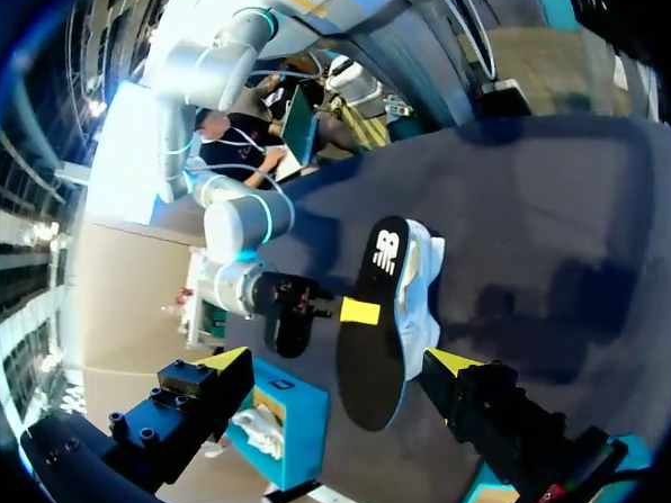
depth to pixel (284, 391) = 0.503 metres
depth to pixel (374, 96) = 1.432 metres
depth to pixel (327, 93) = 2.255 metres
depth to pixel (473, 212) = 0.396 metres
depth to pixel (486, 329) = 0.337 metres
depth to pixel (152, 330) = 1.763 metres
